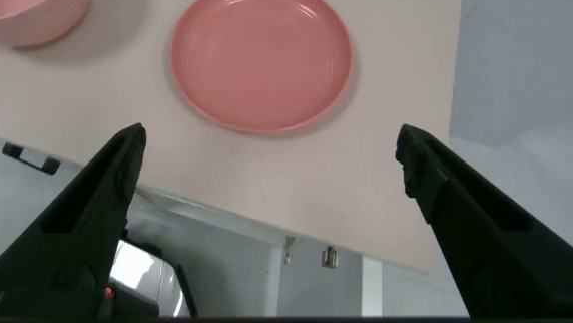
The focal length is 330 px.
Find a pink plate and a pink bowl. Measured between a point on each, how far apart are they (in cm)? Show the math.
Pink plate: at (262, 57), depth ≈ 32.8 cm
Pink bowl: at (15, 2), depth ≈ 34.5 cm
Gap in the image plane ≈ 26.8 cm
Depth gap = 34.5 - 32.8 = 1.7 cm
Distance = √(gap in the image plane² + depth gap²) = √(26.8² + 1.7²) = 26.9 cm
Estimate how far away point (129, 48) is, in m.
0.33
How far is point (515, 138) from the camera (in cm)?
106.2
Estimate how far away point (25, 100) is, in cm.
31.3
